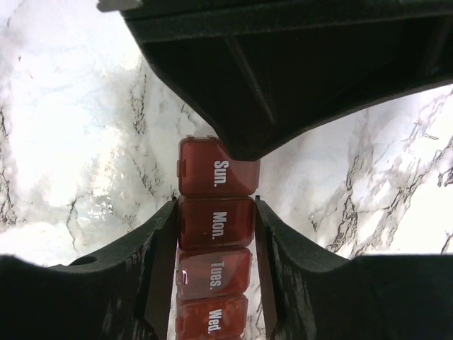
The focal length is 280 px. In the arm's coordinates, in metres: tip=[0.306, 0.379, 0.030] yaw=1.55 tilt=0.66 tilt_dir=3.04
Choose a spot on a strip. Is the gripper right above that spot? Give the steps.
Strip: pixel (214, 223)
Going straight down, the gripper lands at: (217, 208)
Gap right in the image ≈ -0.002 m
Gap up in the image ≈ -0.004 m
Image right, in the arm's axes = (cos(yaw), sin(yaw)) = (cos(1.55), sin(1.55)) = (0.021, 1.000)
Image up, in the arm's axes = (-sin(yaw), cos(yaw)) = (-1.000, 0.021)
Move = gap right × image right + gap up × image up = -0.002 × (0.021, 1.000) + (-0.004) × (-1.000, 0.021) = (0.004, -0.002) m
Goal = tip + move = (0.306, 0.379) + (0.004, -0.002) = (0.310, 0.377) m
Distance to move = √(0.004² + (-0.002)²) = 0.004 m
Lined up (within 0.02 m)? 0.004 < 0.02, so yes
